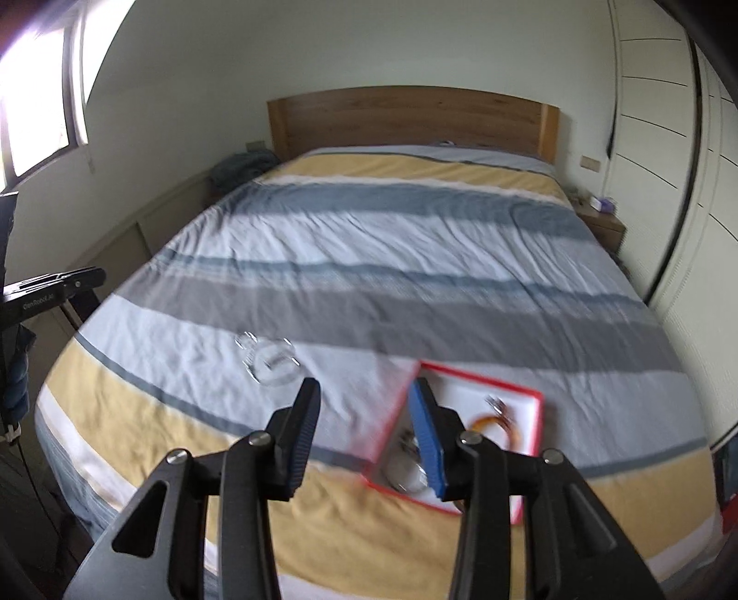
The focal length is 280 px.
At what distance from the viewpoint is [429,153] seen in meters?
1.276

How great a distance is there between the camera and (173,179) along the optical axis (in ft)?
4.416

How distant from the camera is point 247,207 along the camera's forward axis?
110.6cm

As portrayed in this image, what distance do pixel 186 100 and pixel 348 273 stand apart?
5.874 ft

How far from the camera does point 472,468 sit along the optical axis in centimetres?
6.6

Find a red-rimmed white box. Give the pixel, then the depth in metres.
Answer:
[531,393], 0.366 metres

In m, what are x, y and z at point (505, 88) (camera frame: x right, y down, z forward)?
(0.825, -1.311, 1.128)

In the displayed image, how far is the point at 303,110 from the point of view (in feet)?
4.812

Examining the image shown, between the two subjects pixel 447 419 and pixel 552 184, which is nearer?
pixel 447 419

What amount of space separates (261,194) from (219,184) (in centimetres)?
72.9

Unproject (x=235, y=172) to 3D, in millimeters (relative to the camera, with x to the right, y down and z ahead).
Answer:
(-868, -919, 1585)

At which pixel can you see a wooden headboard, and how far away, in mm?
(411, 116), 1382 mm

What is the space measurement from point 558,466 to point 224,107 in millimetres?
2387

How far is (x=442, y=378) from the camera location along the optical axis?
1.415 feet

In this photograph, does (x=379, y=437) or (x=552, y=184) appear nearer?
(x=379, y=437)

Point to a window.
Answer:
(42, 93)

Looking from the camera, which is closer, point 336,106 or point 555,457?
point 555,457

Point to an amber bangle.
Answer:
(496, 427)

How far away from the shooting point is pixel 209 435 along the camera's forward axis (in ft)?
1.233

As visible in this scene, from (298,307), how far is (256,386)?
204 mm

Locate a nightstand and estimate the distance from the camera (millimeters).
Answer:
(600, 222), 1189 millimeters

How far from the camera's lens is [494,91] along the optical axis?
1.163 m

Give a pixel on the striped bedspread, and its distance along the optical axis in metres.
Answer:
[392,240], 0.776 metres
